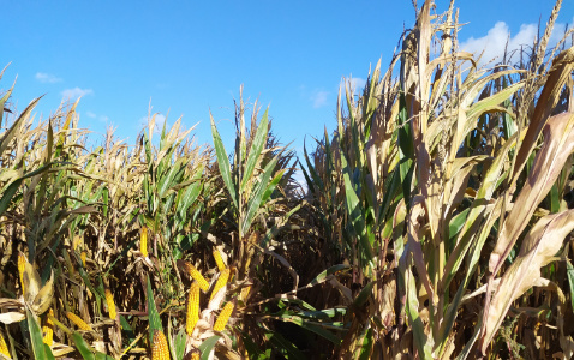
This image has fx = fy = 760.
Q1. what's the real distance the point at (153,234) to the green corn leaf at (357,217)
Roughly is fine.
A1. About 1.3 metres, straight-line.

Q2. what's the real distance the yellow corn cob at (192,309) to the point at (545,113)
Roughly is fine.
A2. About 1.3 metres, straight-line.

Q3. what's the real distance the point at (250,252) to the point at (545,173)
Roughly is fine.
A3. About 1.5 metres, straight-line.

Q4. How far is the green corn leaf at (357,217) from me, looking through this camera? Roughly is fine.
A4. Depth: 2.9 metres.

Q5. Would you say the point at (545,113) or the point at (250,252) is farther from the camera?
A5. Looks like the point at (250,252).

